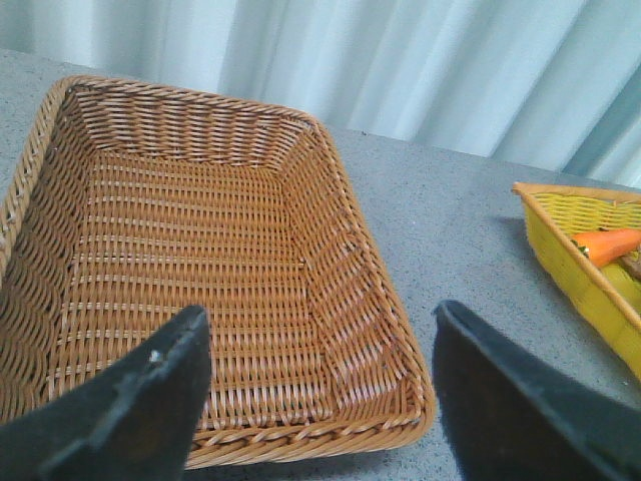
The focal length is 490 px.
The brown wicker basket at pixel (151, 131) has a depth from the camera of 44.4 cm.
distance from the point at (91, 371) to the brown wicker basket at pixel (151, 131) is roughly 23.4 cm
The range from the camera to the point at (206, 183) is 44.1 cm.
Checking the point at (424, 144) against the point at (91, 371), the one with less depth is the point at (91, 371).
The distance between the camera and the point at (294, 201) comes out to 44.6 cm.
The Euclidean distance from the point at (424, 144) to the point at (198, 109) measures 34.4 cm.
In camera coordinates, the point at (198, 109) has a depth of 44.9 cm.
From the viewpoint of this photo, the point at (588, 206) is 55.2 cm away.
